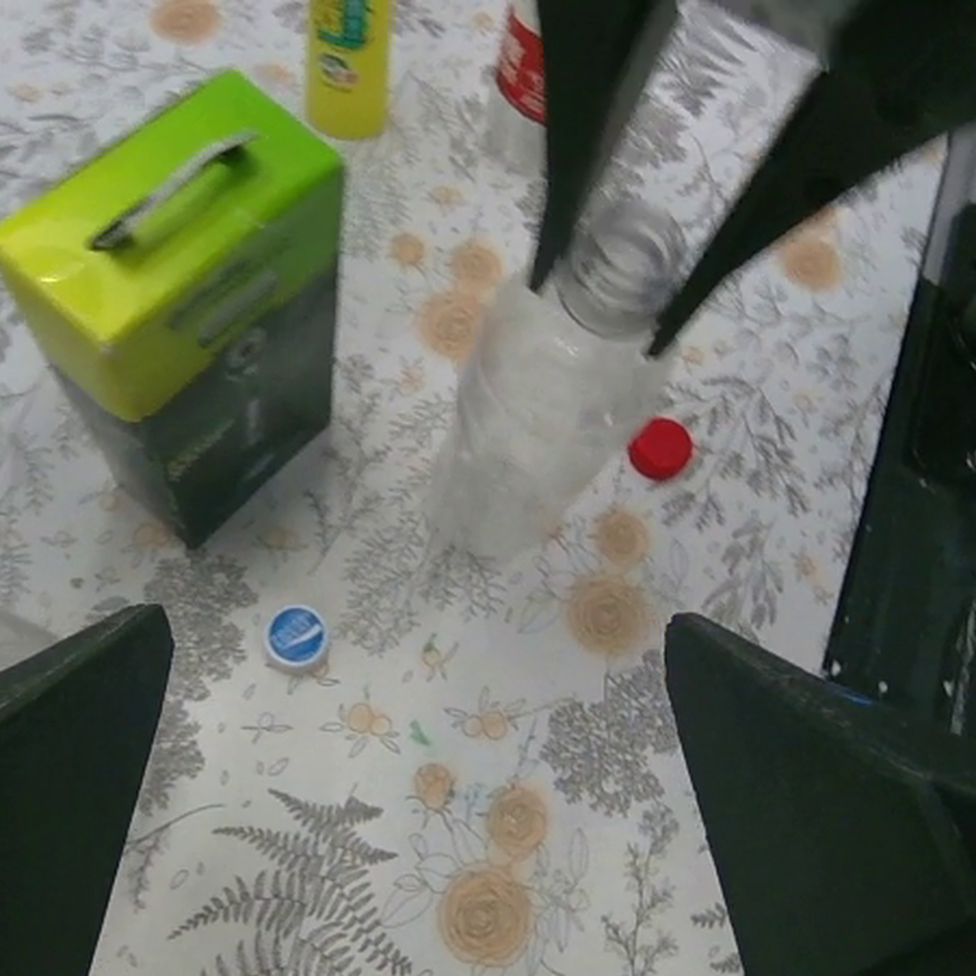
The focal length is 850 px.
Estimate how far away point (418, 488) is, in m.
0.424
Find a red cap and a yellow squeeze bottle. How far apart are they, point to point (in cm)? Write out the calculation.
Red cap: pixel (661, 451), depth ≈ 43.4 cm
Yellow squeeze bottle: pixel (347, 35), depth ≈ 43.2 cm
Offset in the image plane ≈ 26.7 cm
Depth offset = 43.4 - 43.2 = 0.2 cm
Distance = sqrt(offset in the image plane^2 + depth offset^2) = sqrt(26.7^2 + 0.2^2) = 26.7 cm
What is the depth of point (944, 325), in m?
0.491
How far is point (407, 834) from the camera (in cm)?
36.7
